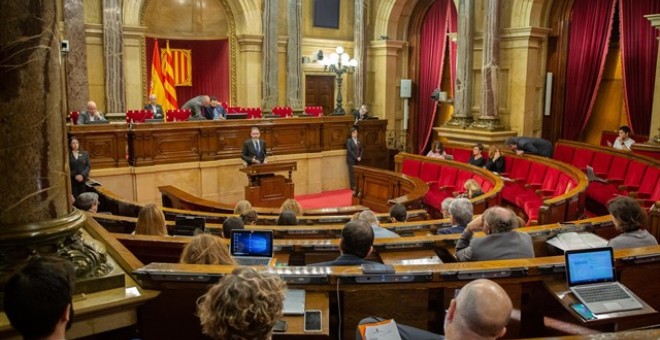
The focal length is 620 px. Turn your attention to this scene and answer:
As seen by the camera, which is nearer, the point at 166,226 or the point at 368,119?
the point at 166,226

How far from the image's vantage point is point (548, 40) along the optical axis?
11.2 meters

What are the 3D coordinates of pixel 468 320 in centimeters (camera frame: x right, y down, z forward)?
(46, 50, 204)

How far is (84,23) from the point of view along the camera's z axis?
33.7 feet

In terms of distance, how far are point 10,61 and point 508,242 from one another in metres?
2.78

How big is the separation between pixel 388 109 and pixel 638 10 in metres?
5.58

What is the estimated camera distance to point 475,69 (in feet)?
37.6

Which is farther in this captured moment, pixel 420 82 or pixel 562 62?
pixel 420 82

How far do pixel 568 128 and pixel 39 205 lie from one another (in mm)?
10458

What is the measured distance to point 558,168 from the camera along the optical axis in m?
8.10

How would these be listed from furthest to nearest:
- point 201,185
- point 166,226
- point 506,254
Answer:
point 201,185 → point 166,226 → point 506,254

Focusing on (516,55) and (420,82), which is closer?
(516,55)

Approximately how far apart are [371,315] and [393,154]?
9801 mm

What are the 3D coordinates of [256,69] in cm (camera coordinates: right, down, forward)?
(-151, -206, 1264)

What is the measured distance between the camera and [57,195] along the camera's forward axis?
2670 mm

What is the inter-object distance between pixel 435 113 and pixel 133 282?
1139 centimetres

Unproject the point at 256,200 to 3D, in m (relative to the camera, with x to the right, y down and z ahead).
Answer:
(-1.10, 0.46, 9.27)

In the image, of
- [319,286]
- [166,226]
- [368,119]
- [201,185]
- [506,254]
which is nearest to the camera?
[319,286]

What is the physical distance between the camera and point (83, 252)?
271 cm

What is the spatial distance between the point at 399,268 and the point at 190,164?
286 inches

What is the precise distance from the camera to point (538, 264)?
3.13m

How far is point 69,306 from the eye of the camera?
1860 mm

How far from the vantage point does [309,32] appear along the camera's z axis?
13453 mm
